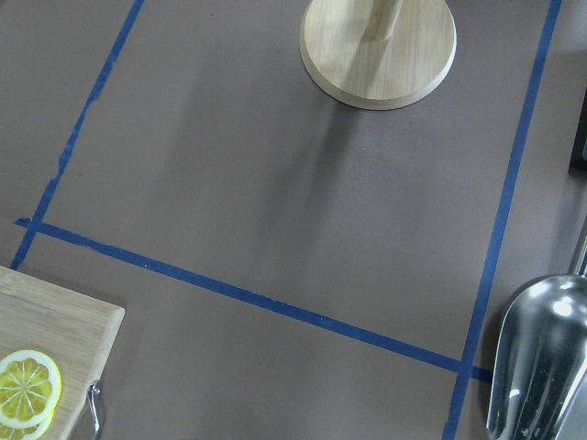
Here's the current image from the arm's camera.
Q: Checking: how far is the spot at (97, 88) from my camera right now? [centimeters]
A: Somewhere near 41.5 centimeters.
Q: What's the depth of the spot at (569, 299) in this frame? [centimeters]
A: It's roughly 33.5 centimeters from the lens.
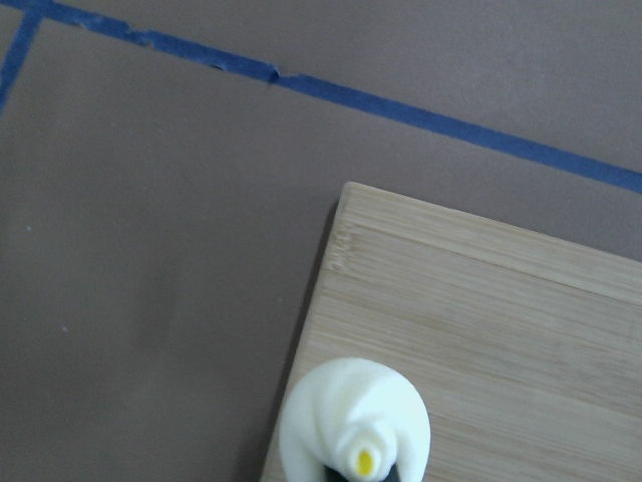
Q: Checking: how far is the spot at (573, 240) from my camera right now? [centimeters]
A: Somewhere near 22.3 centimeters.
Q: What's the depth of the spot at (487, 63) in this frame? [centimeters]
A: It's roughly 23.8 centimeters from the lens.
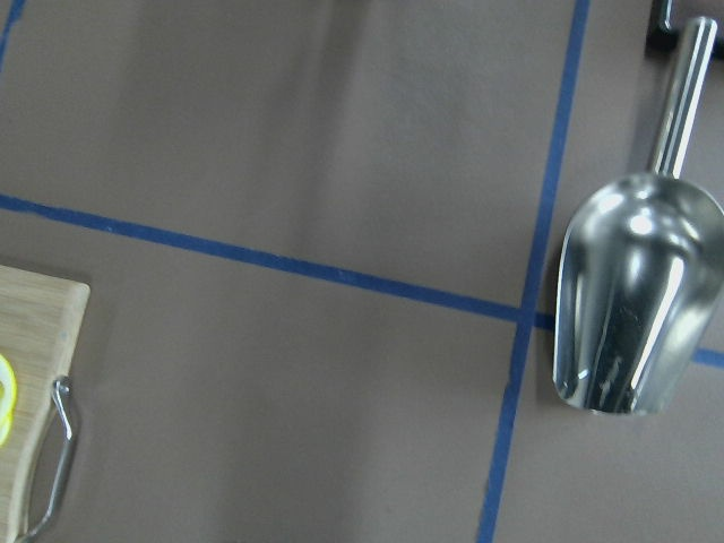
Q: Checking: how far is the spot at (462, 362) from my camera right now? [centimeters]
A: Somewhere near 34.5 centimeters.
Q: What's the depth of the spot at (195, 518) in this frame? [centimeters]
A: It's roughly 33.8 centimeters from the lens.
